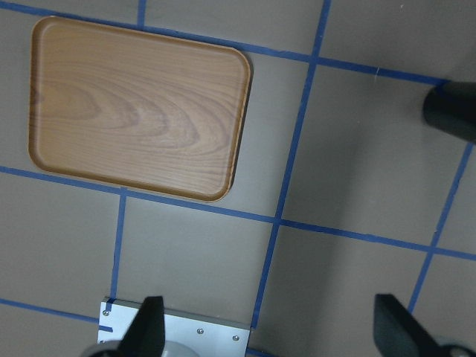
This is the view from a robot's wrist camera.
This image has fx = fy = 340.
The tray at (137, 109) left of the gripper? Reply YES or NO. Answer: YES
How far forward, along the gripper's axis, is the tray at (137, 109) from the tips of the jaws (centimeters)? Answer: About 34.9 centimeters
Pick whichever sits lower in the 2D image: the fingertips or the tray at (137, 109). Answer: The fingertips
